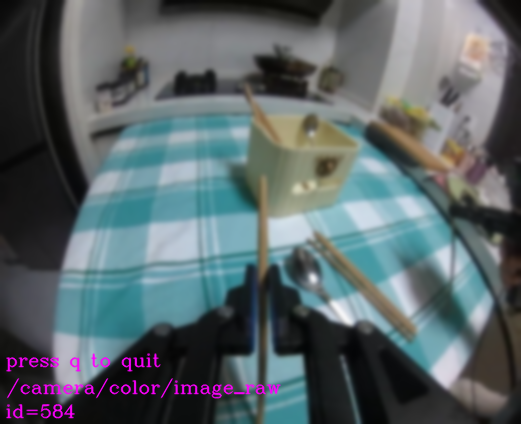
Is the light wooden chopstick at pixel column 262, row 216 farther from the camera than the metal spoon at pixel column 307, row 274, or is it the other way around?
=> metal spoon
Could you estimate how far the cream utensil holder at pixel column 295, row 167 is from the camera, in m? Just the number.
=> 0.267
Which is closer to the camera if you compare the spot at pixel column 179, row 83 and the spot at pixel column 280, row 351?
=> spot at pixel column 280, row 351
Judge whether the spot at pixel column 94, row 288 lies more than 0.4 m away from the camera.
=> no
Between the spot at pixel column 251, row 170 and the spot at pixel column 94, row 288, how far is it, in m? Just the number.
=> 0.308
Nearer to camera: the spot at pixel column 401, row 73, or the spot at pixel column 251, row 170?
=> spot at pixel column 251, row 170
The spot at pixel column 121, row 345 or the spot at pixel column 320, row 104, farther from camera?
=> spot at pixel column 320, row 104
